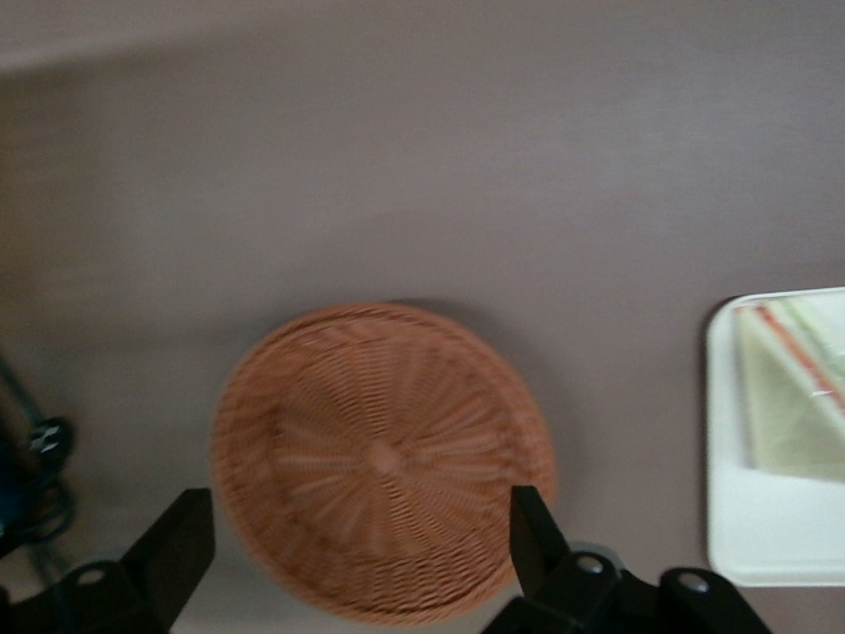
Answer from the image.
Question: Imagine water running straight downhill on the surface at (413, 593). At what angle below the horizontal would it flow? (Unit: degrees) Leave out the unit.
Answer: 61

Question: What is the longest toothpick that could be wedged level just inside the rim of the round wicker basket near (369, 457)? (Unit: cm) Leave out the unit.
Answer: 27.2

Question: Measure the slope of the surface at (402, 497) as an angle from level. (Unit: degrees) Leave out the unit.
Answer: 2

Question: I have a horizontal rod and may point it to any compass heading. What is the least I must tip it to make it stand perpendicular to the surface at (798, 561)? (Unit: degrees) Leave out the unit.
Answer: 89

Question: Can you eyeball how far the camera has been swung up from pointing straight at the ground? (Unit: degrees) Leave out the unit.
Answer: 13

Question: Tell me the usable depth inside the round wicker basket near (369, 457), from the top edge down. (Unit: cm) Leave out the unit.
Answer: 4.4

